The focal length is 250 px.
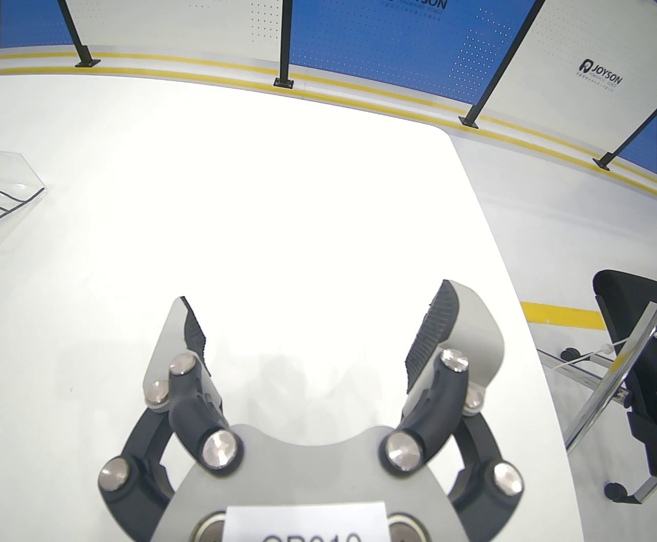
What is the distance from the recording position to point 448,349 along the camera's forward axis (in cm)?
7.1

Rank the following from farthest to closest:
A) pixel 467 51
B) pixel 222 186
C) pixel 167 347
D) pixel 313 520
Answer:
pixel 467 51
pixel 222 186
pixel 167 347
pixel 313 520

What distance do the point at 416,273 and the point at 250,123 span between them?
0.300 m

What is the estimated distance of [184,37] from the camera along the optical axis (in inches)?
56.33

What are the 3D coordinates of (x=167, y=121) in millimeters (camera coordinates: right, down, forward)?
(-197, -204, 320)

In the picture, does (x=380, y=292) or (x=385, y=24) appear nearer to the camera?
(x=380, y=292)

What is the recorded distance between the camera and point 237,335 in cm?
18.8

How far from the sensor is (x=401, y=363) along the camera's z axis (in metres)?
0.194

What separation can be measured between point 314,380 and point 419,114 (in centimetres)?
225.4

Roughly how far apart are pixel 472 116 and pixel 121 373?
2.516m

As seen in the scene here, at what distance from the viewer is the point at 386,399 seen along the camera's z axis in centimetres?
17.9

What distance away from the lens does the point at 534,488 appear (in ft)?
0.524

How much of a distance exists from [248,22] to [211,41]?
0.892 ft

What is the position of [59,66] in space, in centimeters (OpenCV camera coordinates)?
(-165.2, -137.2, 142.3)

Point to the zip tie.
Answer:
(17, 199)

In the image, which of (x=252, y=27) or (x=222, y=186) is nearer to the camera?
(x=222, y=186)

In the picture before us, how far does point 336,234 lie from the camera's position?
9.98 inches

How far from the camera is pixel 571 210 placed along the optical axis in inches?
61.39
